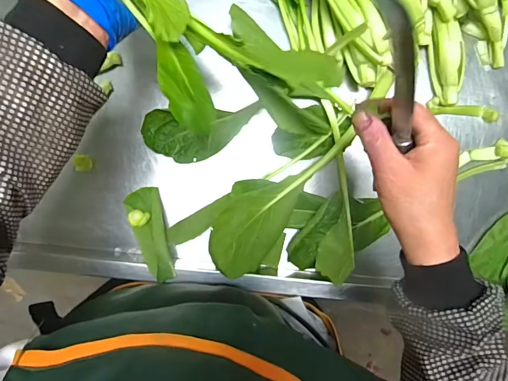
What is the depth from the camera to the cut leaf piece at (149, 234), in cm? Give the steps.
Edge pixels: (139, 189), (162, 282)
Real size parallel to the image plane ~ 12.0 cm
Size in the image = sqrt((162 - 139)**2 + (282 - 189)**2) = 96 px
Focal length ~ 370 px
Distance from the camera = focal length * real size / size in the image = 370 * 12.0 / 96 = 46.2 cm
